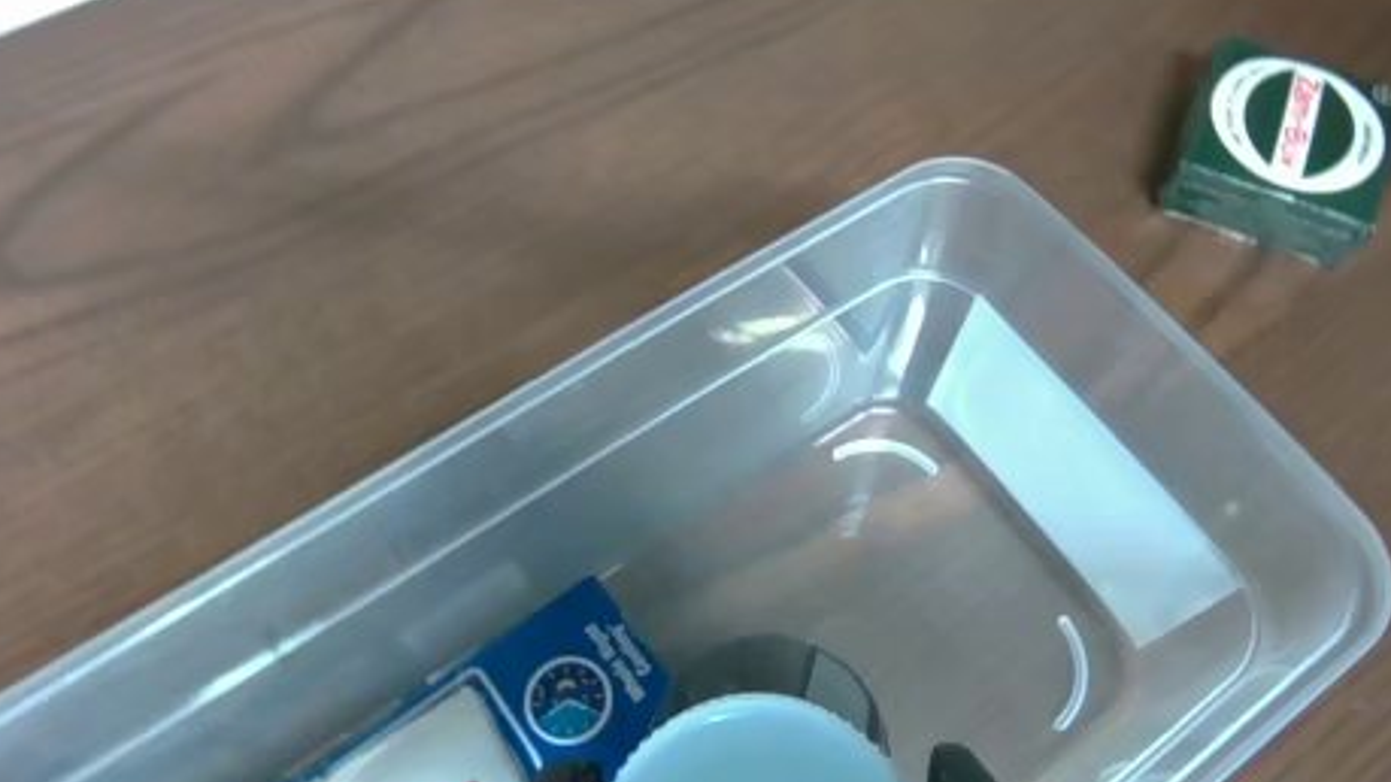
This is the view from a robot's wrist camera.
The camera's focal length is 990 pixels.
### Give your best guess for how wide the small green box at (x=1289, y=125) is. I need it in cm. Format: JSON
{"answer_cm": 6.3}

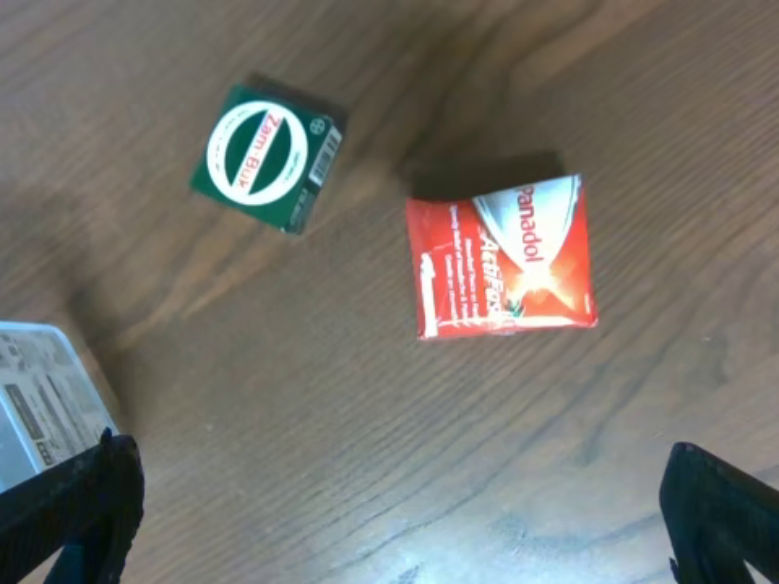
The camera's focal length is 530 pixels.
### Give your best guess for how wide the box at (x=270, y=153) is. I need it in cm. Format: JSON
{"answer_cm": 6.5}

